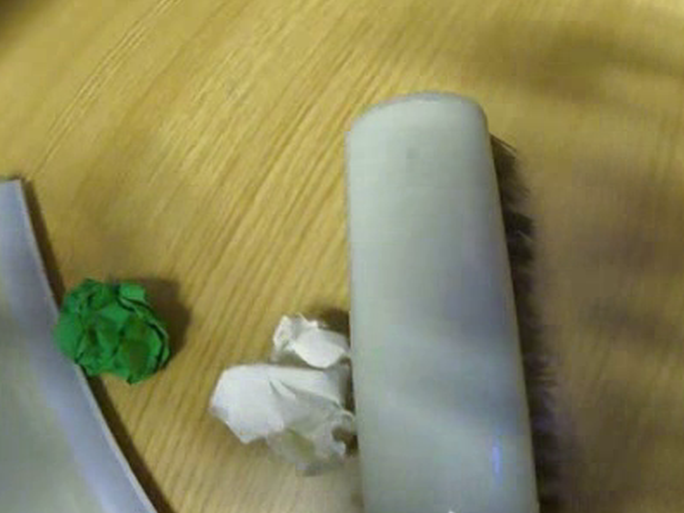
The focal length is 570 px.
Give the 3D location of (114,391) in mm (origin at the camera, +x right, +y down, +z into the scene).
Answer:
(-78, 48, 170)

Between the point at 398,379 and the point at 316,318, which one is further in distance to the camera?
the point at 316,318

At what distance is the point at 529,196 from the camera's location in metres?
0.149

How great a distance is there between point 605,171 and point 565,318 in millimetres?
50

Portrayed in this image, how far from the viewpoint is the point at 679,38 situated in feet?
0.486

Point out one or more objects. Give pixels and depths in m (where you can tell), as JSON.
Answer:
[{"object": "small broom", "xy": [439, 380]}, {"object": "white paper wad", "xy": [287, 398], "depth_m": 0.139}, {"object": "green paper wad", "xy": [114, 329]}]

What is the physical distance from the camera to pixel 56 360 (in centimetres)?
17.5

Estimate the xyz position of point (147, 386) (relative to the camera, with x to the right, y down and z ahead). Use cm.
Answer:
(-6.4, 4.5, 16.7)

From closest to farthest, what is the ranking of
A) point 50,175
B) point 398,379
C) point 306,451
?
1. point 398,379
2. point 306,451
3. point 50,175

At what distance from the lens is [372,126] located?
0.123m

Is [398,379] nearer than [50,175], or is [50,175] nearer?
[398,379]

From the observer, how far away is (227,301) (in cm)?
16.5

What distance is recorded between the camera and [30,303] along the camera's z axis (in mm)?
183

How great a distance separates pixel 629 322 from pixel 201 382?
0.127 m

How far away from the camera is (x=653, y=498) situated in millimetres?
122

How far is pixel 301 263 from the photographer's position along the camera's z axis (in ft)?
0.528

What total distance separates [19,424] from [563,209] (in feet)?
0.667

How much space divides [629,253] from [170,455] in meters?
0.155
